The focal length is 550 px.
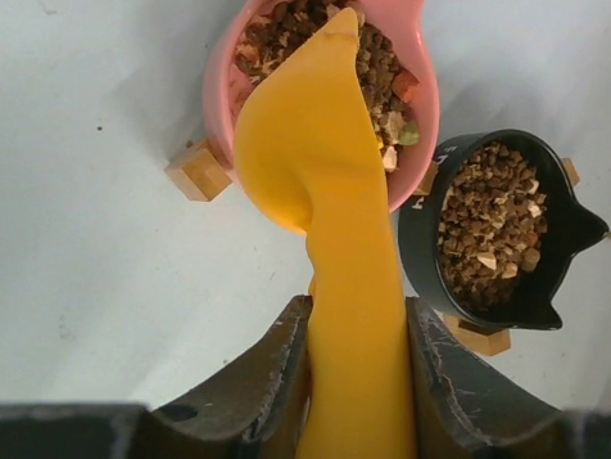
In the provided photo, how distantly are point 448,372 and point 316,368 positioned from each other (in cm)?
3.6

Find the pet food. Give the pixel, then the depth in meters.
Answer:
[384, 61], 0.303 meters

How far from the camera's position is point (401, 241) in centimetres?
34.4

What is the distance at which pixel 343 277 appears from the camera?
0.435ft

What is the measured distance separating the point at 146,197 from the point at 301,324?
19.5 cm

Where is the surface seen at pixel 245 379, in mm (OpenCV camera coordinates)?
(-10, 25, 92)

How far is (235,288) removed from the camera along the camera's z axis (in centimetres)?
32.0

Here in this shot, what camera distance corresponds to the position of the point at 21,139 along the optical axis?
0.271 metres

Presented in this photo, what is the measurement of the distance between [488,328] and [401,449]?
0.266 metres

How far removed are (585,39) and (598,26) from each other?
2.1 cm

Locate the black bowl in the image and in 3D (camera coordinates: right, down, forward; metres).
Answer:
(416,228), at (0.068, -0.001, 0.329)

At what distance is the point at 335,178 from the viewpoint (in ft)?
0.499

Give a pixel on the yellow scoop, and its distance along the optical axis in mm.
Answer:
(317, 153), 157 mm

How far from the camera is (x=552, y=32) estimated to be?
41.8cm

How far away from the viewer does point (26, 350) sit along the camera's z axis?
10.93 inches

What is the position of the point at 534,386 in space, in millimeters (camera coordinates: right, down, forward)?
(191, 131, 438)

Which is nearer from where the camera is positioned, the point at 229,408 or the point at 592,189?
the point at 229,408

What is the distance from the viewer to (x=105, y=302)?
0.955 feet

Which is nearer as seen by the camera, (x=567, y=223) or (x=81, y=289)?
(x=81, y=289)
